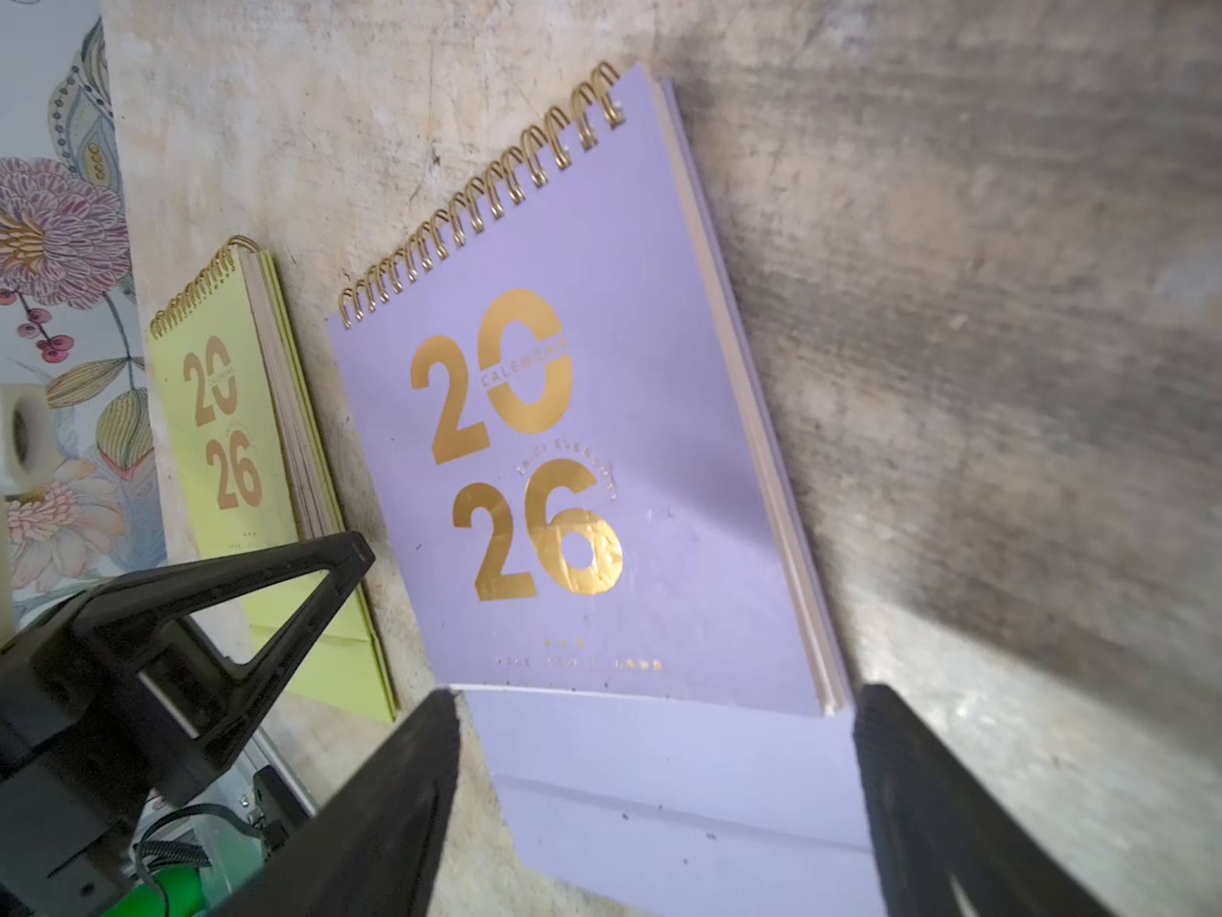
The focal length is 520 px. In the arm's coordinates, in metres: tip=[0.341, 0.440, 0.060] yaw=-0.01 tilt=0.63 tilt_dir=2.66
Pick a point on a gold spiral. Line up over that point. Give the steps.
Gold spiral: pixel (543, 134)
Spot straight below the gripper: (727, 640)
Error right in the picture ≈ -0.054 m
Error up in the picture ≈ 0.110 m
Picture right, in the arm's axes = (cos(yaw), sin(yaw)) = (cos(-0.01), sin(-0.01)) = (1.000, -0.010)
Picture up, in the arm's axes = (-sin(yaw), cos(yaw)) = (0.010, 1.000)
Move = error right × picture right + error up × picture up = -0.054 × (1.000, -0.010) + 0.110 × (0.010, 1.000) = (-0.053, 0.111) m
Goal = tip + move = (0.341, 0.440) + (-0.053, 0.111) = (0.288, 0.551) m
Length of the move = √((-0.053)² + 0.111²) = 0.123 m
Already lined up (within 0.02 m)? 0.123 ≥ 0.02, so no
